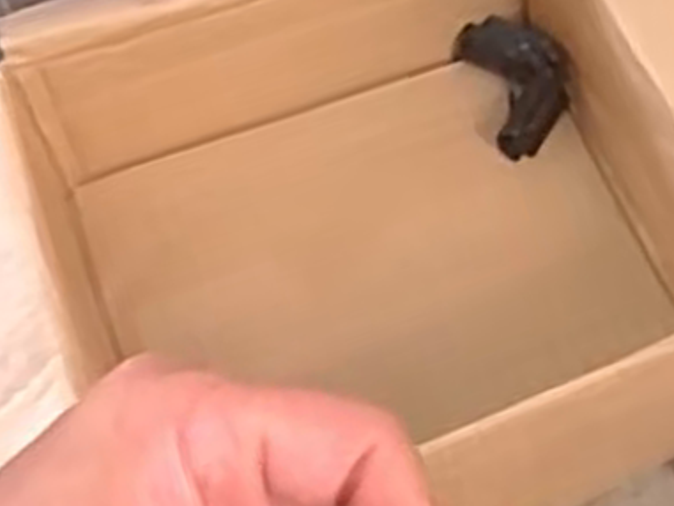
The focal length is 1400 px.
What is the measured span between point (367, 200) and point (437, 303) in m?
0.07

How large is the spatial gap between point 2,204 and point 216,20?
0.515 ft

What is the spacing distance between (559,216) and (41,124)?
30.4 cm

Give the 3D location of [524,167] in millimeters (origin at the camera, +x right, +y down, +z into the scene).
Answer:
(113, -52, 842)

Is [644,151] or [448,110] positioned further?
[448,110]

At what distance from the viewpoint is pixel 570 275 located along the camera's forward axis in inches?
32.30

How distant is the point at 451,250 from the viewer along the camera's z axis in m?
0.83

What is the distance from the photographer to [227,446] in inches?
11.26

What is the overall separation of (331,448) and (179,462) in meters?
0.03

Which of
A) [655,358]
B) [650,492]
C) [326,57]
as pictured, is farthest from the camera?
[326,57]

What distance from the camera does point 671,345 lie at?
25.51 inches

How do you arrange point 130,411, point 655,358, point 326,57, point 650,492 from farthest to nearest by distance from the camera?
point 326,57, point 650,492, point 655,358, point 130,411

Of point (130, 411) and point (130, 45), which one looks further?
point (130, 45)

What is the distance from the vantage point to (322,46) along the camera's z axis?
83.3 cm

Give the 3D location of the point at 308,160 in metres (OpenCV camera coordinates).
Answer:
(-0.017, -0.056, 0.850)

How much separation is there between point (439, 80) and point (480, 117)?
0.04m

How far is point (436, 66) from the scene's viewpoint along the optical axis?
87.9cm

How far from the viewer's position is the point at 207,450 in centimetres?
28.5

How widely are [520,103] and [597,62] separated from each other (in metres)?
0.06

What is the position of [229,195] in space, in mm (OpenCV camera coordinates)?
(-64, -34, 840)

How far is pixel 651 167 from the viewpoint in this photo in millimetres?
777

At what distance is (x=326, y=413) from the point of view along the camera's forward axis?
0.29m

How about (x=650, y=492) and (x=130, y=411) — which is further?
(x=650, y=492)
